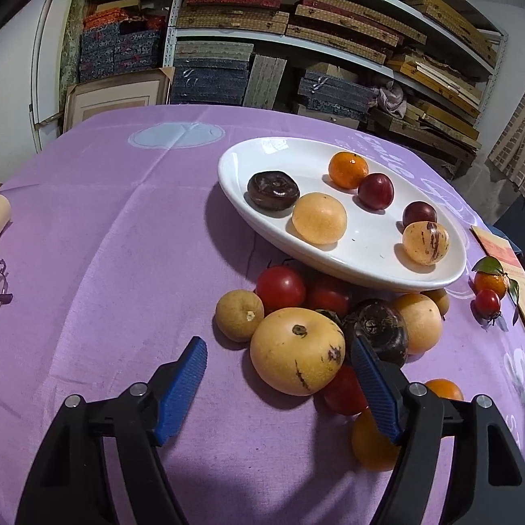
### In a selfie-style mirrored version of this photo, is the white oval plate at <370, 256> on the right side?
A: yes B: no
B: no

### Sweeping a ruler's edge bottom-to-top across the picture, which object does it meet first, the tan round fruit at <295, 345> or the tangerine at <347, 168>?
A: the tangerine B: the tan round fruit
B: the tan round fruit

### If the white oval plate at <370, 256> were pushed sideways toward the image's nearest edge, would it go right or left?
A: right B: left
A: right

